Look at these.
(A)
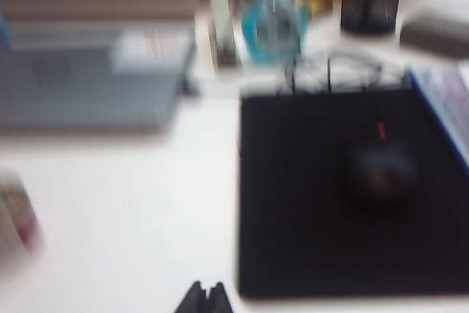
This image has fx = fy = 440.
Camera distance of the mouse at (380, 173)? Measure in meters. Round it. I'd say 0.34 metres.
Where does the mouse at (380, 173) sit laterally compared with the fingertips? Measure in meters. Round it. 0.11 metres right.
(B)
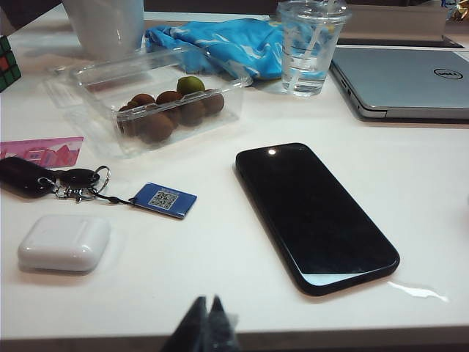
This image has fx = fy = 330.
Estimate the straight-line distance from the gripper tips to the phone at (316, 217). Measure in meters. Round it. 0.19 metres away.
